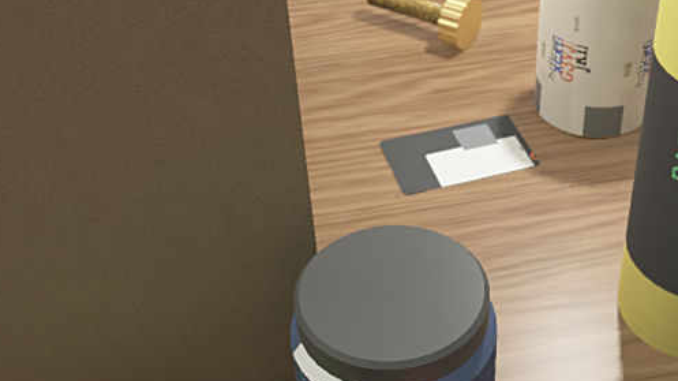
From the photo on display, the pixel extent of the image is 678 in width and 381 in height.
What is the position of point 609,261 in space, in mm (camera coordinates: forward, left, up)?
(510, -143, -38)

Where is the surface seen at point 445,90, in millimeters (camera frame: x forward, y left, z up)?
(641, -70, 66)

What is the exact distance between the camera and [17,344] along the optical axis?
429 millimetres

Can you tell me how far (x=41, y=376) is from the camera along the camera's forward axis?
44.3 cm

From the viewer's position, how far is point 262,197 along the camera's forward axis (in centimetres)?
39.1

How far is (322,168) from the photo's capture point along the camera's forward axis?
0.59 meters

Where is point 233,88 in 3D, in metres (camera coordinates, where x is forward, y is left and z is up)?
(0.356, 0.038, 0.037)

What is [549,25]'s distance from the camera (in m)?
0.56

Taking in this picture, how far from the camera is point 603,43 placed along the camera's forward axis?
21.27 inches

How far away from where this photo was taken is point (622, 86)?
560mm

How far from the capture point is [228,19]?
1.109 feet

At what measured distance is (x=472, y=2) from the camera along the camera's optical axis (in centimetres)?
65.9
